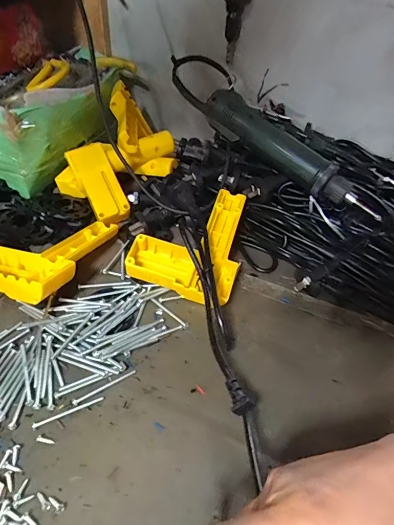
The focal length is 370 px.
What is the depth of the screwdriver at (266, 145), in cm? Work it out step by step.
Edges: (186, 56), (378, 221)
True size parallel to the image plane ≈ 31.4 cm
Size in the image = sqrt((378 - 186)^2 + (221 - 56)^2) = 253 px
Distance = focal length * true size / size in the image = 370 * 31.4 / 253 = 45.9 cm
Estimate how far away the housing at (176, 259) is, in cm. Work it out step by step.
Edges: (124, 265), (240, 265)
True size parallel to the image plane ≈ 13.3 cm
Size in the image = 240 - 124 = 116 px
Distance = focal length * true size / size in the image = 370 * 13.3 / 116 = 42.4 cm
